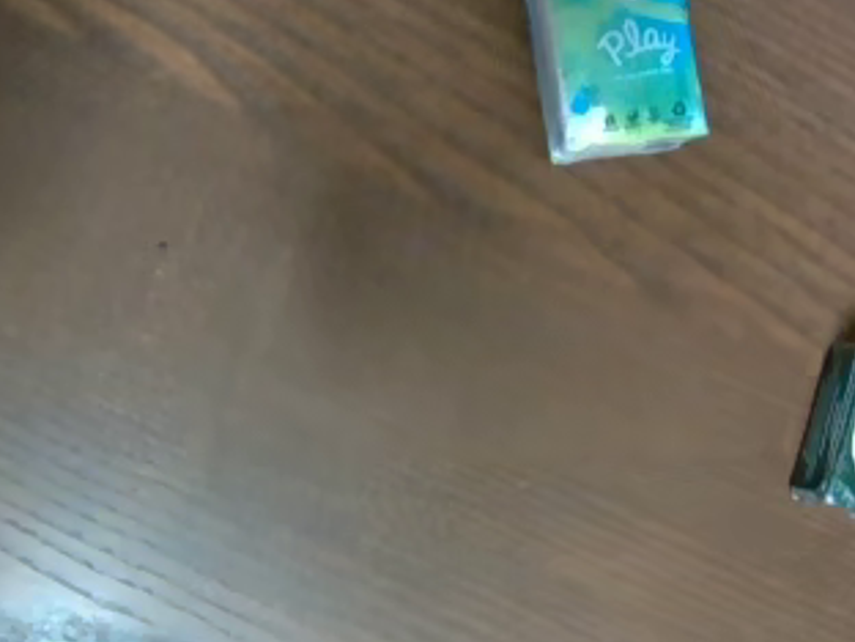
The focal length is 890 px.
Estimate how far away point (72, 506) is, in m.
0.314
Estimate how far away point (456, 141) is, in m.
0.326
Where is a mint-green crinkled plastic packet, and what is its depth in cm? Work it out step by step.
Position in the image: (609, 4)
Endpoints: (535, 53), (690, 31)
Size in pixels = sqrt((690 - 535)**2 + (53 - 31)**2) = 157 px
Physical size ~ 5.2 cm
Depth = focal length * physical size / size in pixels = 890 * 5.2 / 157 = 29.5 cm
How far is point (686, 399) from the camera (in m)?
0.339
